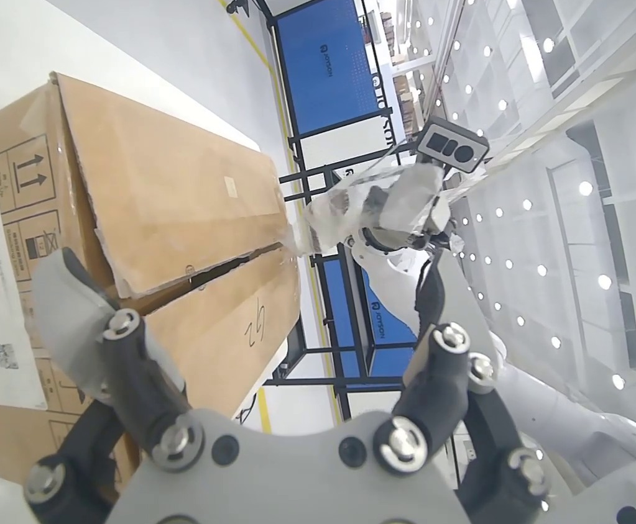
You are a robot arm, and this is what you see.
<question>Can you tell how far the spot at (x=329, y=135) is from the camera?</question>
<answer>Looks like 3.154m.</answer>
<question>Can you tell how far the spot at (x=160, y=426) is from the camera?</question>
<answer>Looks like 0.061m.</answer>
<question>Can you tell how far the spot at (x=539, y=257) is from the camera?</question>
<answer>Looks like 4.556m.</answer>
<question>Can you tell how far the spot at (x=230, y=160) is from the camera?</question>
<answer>Looks like 0.278m.</answer>
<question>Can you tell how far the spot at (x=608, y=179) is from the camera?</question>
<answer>Looks like 3.903m.</answer>
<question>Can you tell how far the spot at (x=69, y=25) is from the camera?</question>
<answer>Looks like 0.275m.</answer>
